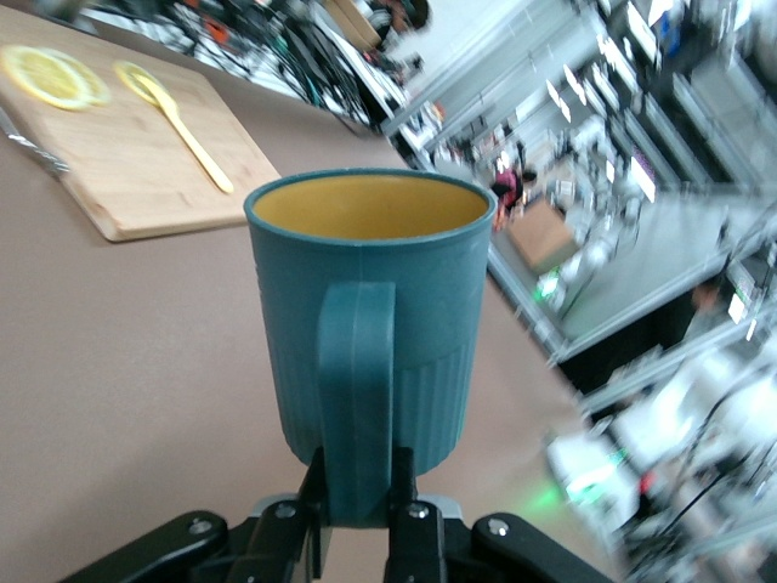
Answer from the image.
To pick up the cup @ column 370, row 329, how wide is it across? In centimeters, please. My estimate is 6.4 centimeters.
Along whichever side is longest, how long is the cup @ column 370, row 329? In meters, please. close to 0.121 meters
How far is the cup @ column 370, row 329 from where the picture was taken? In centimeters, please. Depth: 11.0 centimeters.
